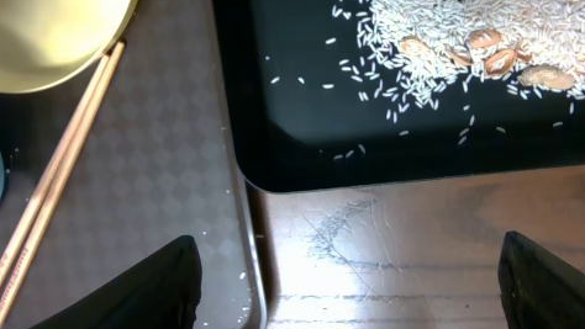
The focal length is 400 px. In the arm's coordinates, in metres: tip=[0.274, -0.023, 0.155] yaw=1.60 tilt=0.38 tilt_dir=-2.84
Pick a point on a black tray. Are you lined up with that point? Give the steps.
Black tray: pixel (302, 123)
Where the gripper would land: (369, 160)
Offset right in the image ~ -0.043 m
Offset up in the image ~ 0.022 m
Image right, in the arm's axes = (cos(yaw), sin(yaw)) = (cos(1.60), sin(1.60)) = (-0.029, 1.000)
Image up, in the arm's axes = (-sin(yaw), cos(yaw)) = (-1.000, -0.029)
Move = offset right * image right + offset up * image up = -0.043 * (-0.029, 1.000) + 0.022 * (-1.000, -0.029) = (-0.021, -0.044) m
Goal = tip + move = (0.274, -0.023) + (-0.021, -0.044) = (0.253, -0.067) m
Length of the move = sqrt((-0.021)**2 + (-0.044)**2) = 0.049 m
Lined up (within 0.02 m)? 0.049 >= 0.02, so no
